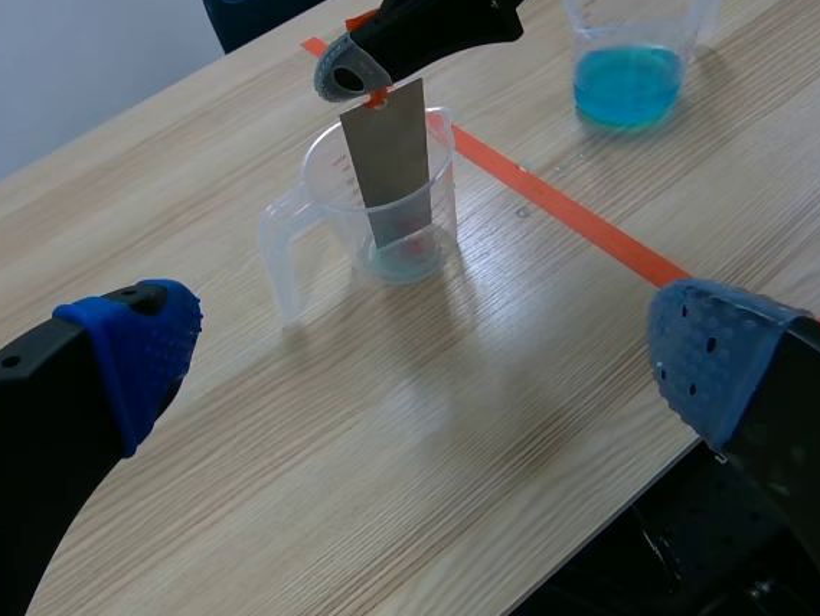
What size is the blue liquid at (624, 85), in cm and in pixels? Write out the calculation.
Actual size ≈ 7.3 cm
Edge pixels: (575, 85), (680, 85)
Size in pixels = 680 - 575 = 105 px
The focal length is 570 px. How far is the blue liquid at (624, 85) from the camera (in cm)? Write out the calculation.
Depth = focal length · actual size / size in pixels = 570 · 7.3 / 105 = 39.6 cm
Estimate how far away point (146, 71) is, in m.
1.16
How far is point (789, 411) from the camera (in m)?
0.08
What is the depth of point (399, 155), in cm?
30.2
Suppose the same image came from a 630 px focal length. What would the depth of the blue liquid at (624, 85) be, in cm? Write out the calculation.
Depth = focal length · actual size / size in pixels = 630 · 7.3 / 105 = 43.8 cm
